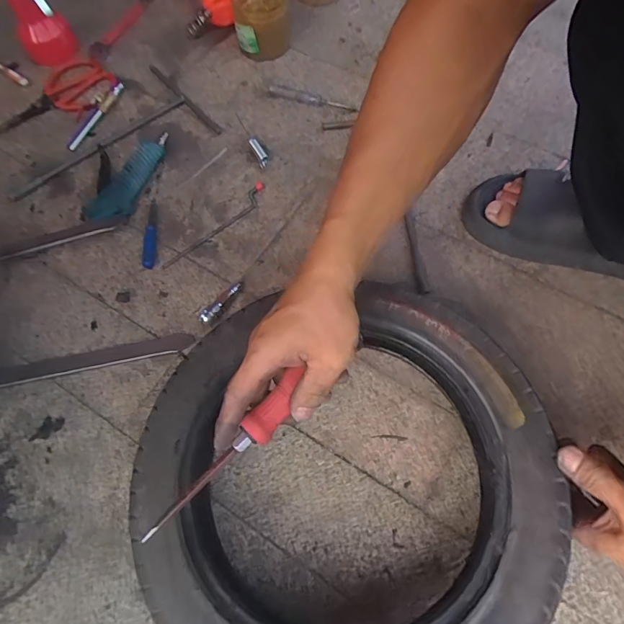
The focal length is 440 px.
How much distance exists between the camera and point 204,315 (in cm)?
49.8

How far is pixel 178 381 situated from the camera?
41.6 cm

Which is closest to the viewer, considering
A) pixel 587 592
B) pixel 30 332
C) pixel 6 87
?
pixel 587 592

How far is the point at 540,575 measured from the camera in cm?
31.6

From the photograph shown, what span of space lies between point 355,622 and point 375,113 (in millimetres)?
415

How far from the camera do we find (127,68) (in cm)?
66.6

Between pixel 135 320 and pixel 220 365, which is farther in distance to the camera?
pixel 135 320

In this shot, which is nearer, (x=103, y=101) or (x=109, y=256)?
(x=109, y=256)

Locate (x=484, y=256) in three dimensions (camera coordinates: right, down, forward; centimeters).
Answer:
(21.2, -6.8, 54.5)

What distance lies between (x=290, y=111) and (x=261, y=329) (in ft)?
1.481

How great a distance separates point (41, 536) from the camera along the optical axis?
42.1 cm

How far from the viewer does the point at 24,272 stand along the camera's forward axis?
0.538 m

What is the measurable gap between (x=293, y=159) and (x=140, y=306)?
284mm

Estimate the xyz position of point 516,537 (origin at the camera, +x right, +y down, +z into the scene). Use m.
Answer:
(0.151, 0.167, 0.327)

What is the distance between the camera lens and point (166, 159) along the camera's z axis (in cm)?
59.8

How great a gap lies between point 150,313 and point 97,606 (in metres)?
0.287

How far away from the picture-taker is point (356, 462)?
0.448 m

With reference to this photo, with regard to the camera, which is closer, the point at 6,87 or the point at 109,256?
the point at 109,256

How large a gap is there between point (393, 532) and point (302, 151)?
0.482 meters

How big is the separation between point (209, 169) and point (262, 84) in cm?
17.2

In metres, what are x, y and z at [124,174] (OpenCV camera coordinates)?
(-0.242, -0.178, 0.571)

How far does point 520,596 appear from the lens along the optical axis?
310mm

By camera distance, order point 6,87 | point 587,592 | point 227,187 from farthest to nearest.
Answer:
point 6,87 → point 227,187 → point 587,592
